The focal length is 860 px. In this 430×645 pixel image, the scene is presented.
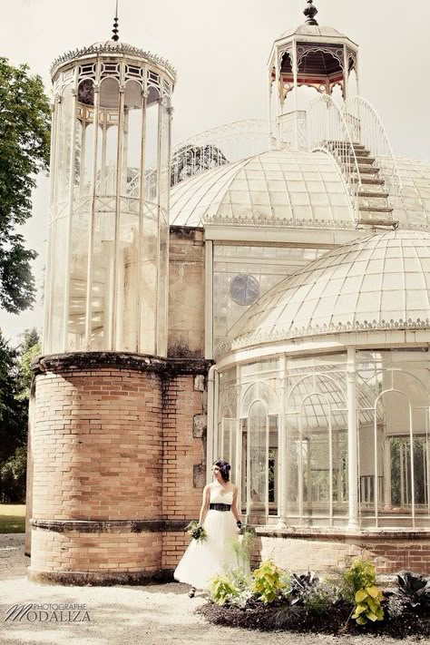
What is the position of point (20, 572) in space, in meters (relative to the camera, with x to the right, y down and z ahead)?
(-3.52, 4.53, 15.52)

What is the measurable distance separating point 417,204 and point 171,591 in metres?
10.6

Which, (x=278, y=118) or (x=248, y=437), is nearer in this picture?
(x=248, y=437)

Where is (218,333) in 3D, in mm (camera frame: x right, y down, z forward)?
(59, 201, 15812)

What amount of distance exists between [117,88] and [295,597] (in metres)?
9.66

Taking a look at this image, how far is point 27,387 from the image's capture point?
134 ft

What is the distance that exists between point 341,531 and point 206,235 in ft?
20.2

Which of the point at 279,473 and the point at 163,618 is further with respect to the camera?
the point at 279,473

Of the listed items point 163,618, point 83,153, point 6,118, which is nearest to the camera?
point 163,618

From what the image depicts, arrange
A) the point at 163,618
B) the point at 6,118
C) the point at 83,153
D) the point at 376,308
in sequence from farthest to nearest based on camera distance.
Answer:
the point at 6,118
the point at 83,153
the point at 376,308
the point at 163,618

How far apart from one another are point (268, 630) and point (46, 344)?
270 inches

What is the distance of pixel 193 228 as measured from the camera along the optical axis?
634 inches

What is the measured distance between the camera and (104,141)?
15664 millimetres

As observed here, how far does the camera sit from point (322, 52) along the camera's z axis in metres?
23.5

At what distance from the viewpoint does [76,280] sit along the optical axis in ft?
48.5

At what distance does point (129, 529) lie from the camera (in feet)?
45.4

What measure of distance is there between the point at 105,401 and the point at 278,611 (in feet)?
16.5

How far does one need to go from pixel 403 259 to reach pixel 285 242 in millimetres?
2802

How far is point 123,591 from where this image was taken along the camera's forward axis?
508 inches

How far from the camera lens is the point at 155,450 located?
14516 millimetres

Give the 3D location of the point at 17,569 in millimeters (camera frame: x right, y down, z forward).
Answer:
(-3711, 4641, 16141)

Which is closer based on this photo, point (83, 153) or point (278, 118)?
point (83, 153)

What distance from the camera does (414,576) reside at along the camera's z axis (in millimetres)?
10203
